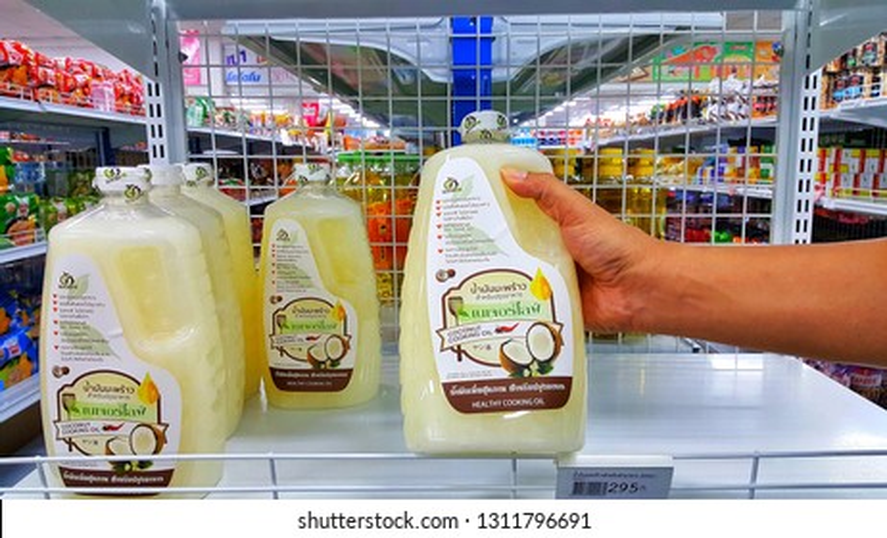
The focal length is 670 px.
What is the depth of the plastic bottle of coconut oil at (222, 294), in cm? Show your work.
Edge pixels: (154, 163), (237, 427)
Physical size: about 33.5 cm
Size in the image = sqrt((237 - 154)^2 + (427 - 163)^2) = 277 px
Depth = focal length * physical size / size in the image = 670 * 33.5 / 277 = 81.0 cm
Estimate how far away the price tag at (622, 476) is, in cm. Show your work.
Edge pixels: (556, 476), (672, 476)
Physical size: about 10.2 cm
Size in the image = 672 - 556 = 116 px
Depth = focal length * physical size / size in the image = 670 * 10.2 / 116 = 58.9 cm
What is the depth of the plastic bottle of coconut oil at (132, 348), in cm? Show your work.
Edge pixels: (126, 166), (136, 489)
Physical size: about 30.9 cm
Size in the image = sqrt((136 - 126)^2 + (489 - 166)^2) = 323 px
Depth = focal length * physical size / size in the image = 670 * 30.9 / 323 = 64.1 cm
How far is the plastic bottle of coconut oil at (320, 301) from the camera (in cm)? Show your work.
Edge pixels: (316, 162), (323, 408)
Physical size: about 32.3 cm
Size in the image = sqrt((323 - 316)^2 + (408 - 162)^2) = 246 px
Depth = focal length * physical size / size in the image = 670 * 32.3 / 246 = 88.0 cm
